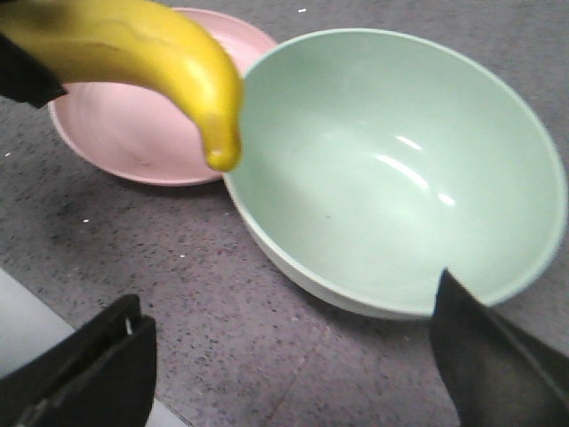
Ignoring the half of the frame that the part of the green bowl at (396, 165) is in, which half remains to look at, right or left?
A: right
B: left
B
If you had to nudge the banana out of the gripper's reach, which direction, left or right, in the camera frame would you nudge it?
A: left
B: right
A
Hit the banana from its right side, as seen in the image: would it move toward the picture's middle?
A: no
B: yes
A
